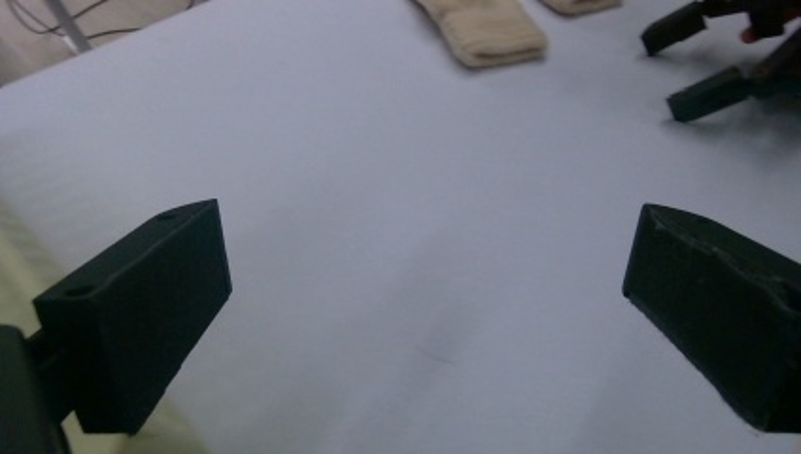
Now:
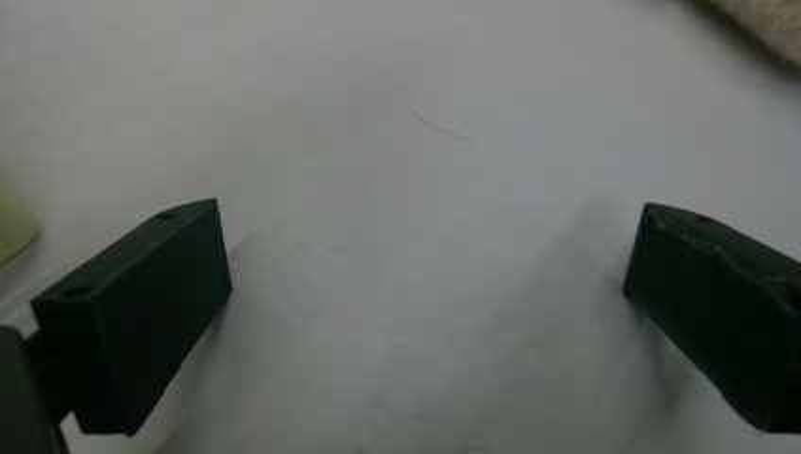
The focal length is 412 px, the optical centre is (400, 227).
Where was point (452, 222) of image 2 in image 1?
[448, 421]
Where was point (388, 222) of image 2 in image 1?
[411, 425]
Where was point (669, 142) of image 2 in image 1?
[574, 351]
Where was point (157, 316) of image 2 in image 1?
on the gripper
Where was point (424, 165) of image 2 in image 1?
[428, 383]
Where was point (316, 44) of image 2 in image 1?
[354, 299]
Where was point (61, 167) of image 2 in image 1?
[210, 403]
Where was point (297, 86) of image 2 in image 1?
[346, 331]
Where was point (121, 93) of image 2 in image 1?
[239, 346]
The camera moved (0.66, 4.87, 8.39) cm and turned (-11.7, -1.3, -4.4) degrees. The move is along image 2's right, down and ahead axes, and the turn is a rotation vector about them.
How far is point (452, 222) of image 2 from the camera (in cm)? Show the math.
In image 1: (448, 421)
Lens distortion: small
Corrected for the turn = (448, 421) rotated by (11.7, 1.3, 4.4) degrees = (443, 330)
Shift in y = 330 - 222 = 108 px
Pixels from centre = 330 - 227 = 103 px
Depth = (focal length * move down - pixels from centre * move ahead) / shift = (412 * 4.87 - 103 * 8.39) / 108 = (2006.44 - 864.17) / 108 = 1142.27 / 108 = 10.6 cm
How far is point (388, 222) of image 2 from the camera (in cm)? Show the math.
In image 1: (411, 425)
Lens distortion: small
Corrected for the turn = (411, 425) rotated by (11.7, 1.3, 4.4) degrees = (408, 330)
Shift in y = 330 - 222 = 108 px
Pixels from centre = 330 - 227 = 103 px
Depth = (focal length * move down - pixels from centre * move ahead) / shift = (412 * 4.87 - 103 * 8.39) / 108 = (2006.44 - 864.17) / 108 = 1142.27 / 108 = 10.6 cm
